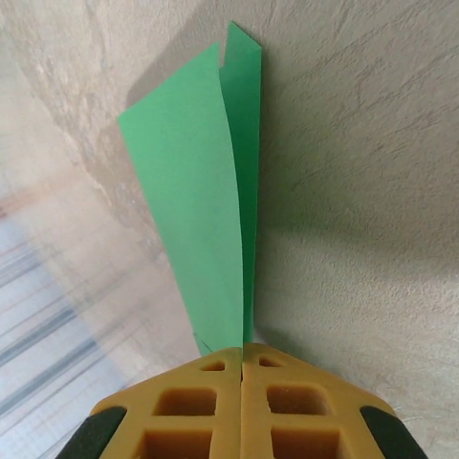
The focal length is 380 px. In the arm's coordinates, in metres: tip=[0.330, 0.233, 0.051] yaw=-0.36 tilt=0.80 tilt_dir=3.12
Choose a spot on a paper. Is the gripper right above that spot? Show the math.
Paper: at (191, 133)
Going straight down, the gripper lands at: (334, 278)
Error right in the picture ≈ -0.056 m
Error up in the picture ≈ 0.031 m
Picture right, in the arm's axes = (cos(yaw), sin(yaw)) = (cos(-0.36), sin(-0.36)) = (0.936, -0.352)
Picture up, in the arm's axes = (-sin(yaw), cos(yaw)) = (0.352, 0.936)
Move = error right · picture right + error up · picture up = -0.056 · (0.936, -0.352) + 0.031 · (0.352, 0.936) = (-0.042, 0.049) m
Goal = tip + move = (0.330, 0.233) + (-0.042, 0.049) = (0.288, 0.282) m
Distance to move = √((-0.042)² + 0.049²) = 0.065 m
Lined up (within 0.02 m)? 0.065 ≥ 0.02, so no
